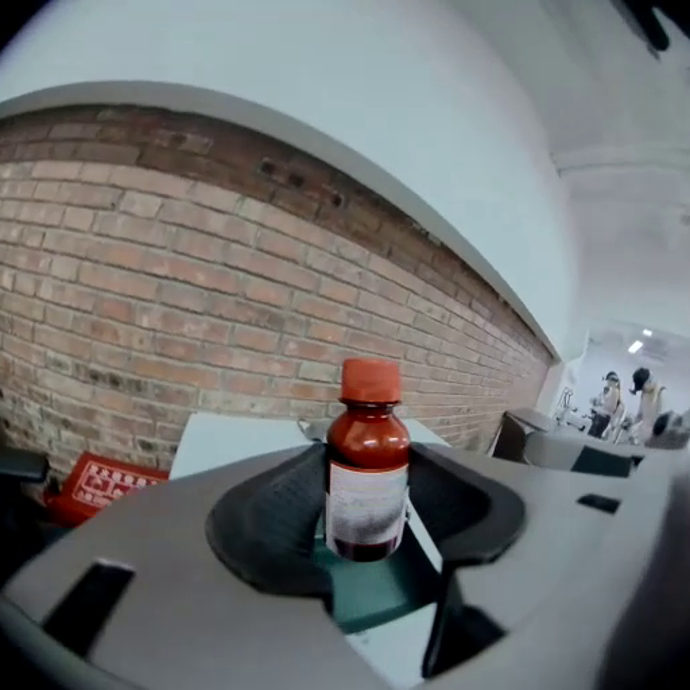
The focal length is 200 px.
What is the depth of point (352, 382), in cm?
10.7
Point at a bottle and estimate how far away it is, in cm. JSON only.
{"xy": [369, 442], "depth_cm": 10.0}
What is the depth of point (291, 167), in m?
0.402
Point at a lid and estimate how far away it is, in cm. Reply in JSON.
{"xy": [367, 379], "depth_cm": 10.6}
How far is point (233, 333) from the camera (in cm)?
44.8
